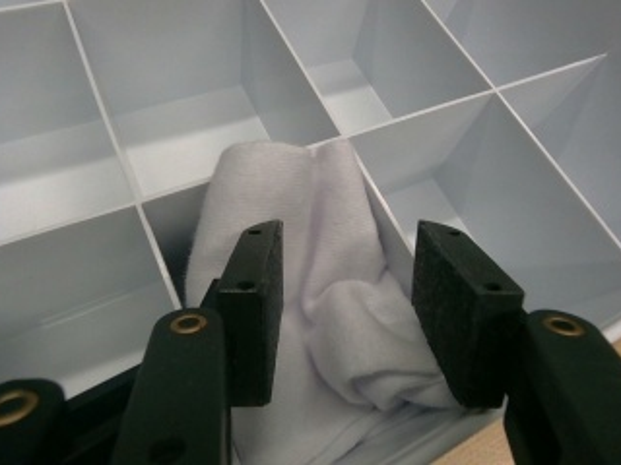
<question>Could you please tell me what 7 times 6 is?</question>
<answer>7 times 6 is 42.</answer>
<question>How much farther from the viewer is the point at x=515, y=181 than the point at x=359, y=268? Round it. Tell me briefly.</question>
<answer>My estimate is 0.03 m.</answer>
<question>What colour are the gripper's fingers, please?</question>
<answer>The gripper's fingers are black.</answer>
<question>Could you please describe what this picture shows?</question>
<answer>A gripper's two fingers are positioned around a piece of soft, pale fabric lying in one compartment of a divided tray.</answer>
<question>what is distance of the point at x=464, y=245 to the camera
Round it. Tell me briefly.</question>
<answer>Around 0.08 m.</answer>
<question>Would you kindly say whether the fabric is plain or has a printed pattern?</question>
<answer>Plain, with folds and creases</answer>
